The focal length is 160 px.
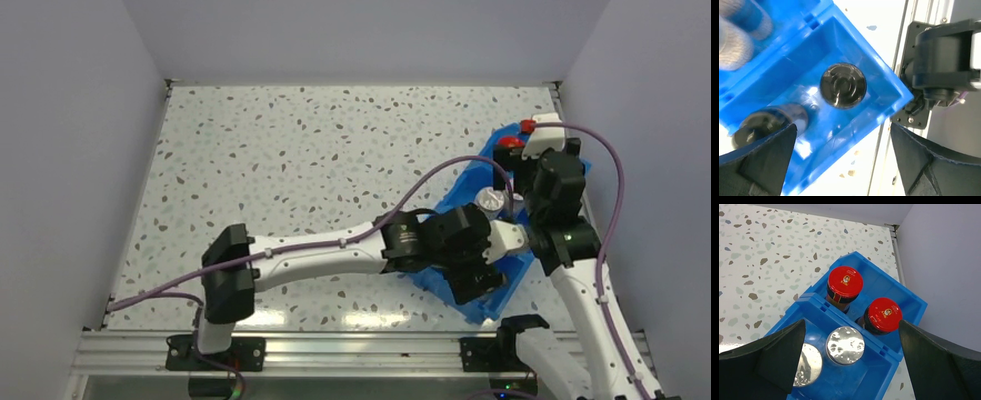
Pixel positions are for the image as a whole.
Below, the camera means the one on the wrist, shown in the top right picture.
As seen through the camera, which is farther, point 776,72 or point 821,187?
point 821,187

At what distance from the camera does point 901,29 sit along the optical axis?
0.31 meters

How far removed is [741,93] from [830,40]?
5.64 inches

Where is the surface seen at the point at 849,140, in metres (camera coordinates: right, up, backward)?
(-0.005, -0.052, -0.199)

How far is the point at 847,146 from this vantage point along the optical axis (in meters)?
0.19

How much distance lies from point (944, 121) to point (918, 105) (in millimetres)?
72

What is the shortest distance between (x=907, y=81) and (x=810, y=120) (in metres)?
0.19

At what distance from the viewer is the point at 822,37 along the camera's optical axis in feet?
0.72

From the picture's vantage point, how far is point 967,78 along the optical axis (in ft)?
0.50

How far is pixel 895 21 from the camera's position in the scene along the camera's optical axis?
305 mm

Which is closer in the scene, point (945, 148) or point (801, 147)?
point (945, 148)

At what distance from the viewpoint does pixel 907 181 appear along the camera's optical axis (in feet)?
0.35

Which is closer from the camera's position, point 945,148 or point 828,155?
point 945,148

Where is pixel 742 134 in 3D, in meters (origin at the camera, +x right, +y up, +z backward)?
(-0.118, -0.038, -0.168)

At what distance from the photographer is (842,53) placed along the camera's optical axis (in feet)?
0.98

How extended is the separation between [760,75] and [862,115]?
0.16 meters

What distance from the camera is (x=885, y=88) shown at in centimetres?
23.7

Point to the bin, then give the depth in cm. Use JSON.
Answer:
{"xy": [882, 77], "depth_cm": 20.9}
